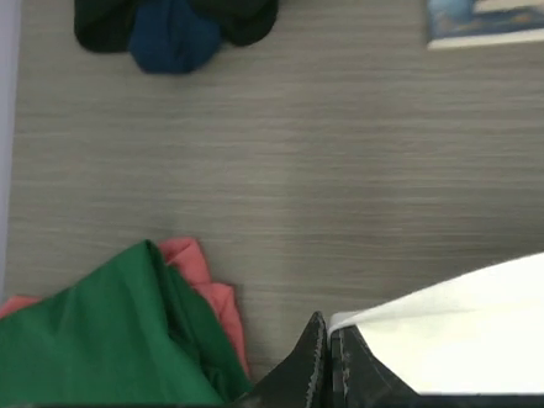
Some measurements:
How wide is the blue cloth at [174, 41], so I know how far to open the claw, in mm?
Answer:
about 65 mm
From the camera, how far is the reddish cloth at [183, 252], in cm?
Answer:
about 42.2 cm
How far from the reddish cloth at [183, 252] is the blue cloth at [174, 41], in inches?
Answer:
about 7.0 in
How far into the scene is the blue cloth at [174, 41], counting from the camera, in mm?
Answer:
about 404 mm
